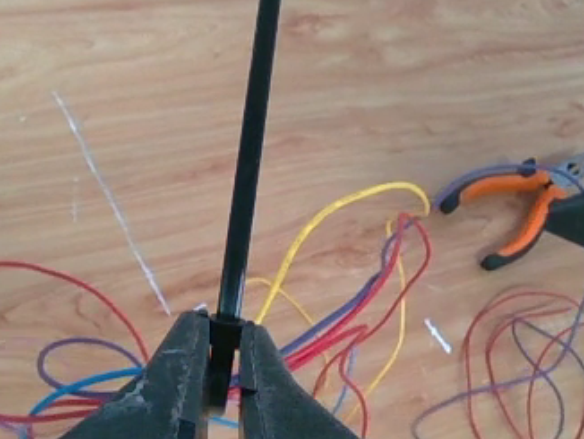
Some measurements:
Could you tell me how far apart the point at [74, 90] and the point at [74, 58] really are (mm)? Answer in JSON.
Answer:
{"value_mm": 27}
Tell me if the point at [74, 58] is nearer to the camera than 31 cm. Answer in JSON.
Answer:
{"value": false}
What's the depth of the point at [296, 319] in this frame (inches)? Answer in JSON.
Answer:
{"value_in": 16.9}
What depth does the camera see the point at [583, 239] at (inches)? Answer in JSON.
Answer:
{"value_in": 13.5}
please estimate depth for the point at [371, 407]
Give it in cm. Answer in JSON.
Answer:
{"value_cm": 41.8}
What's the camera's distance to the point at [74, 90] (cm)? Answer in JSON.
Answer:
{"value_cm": 45.0}
